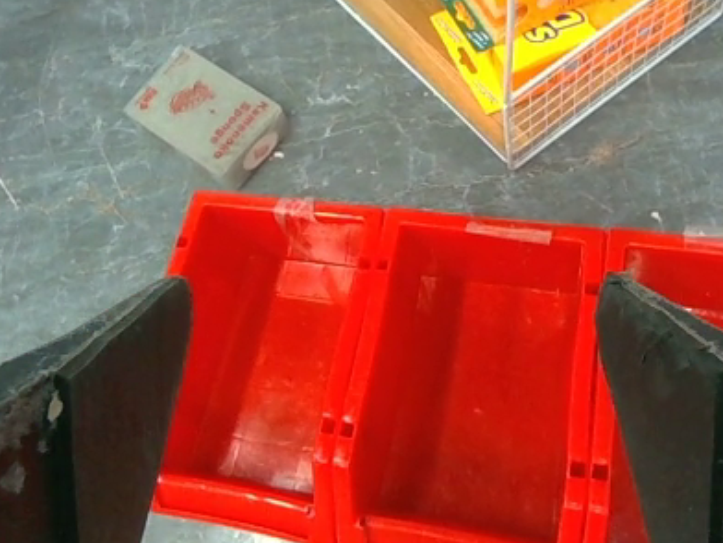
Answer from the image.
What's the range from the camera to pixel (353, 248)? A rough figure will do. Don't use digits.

Four hundred forty-one millimetres.

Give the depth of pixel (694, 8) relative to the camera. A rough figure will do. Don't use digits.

Four hundred sixty millimetres.

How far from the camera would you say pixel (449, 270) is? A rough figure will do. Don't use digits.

Four hundred forty-three millimetres.

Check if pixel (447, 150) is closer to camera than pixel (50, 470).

No.

